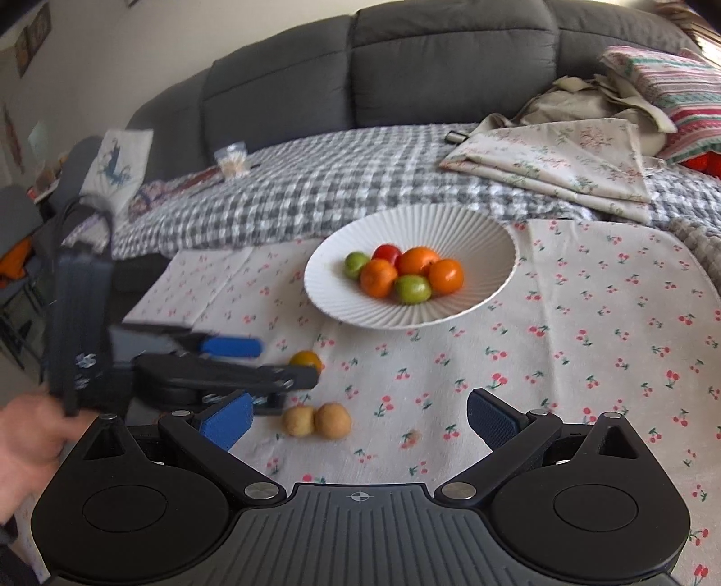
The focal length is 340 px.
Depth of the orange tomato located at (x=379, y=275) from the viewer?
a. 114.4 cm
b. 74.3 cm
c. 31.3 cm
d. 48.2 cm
c
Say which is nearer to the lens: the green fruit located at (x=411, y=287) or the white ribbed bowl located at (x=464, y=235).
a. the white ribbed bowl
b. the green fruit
b
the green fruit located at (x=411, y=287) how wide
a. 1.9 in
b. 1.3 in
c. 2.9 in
b
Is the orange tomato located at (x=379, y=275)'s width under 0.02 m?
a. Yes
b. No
b
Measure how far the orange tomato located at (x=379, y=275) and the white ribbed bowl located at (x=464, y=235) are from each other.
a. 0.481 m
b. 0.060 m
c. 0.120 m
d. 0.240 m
c
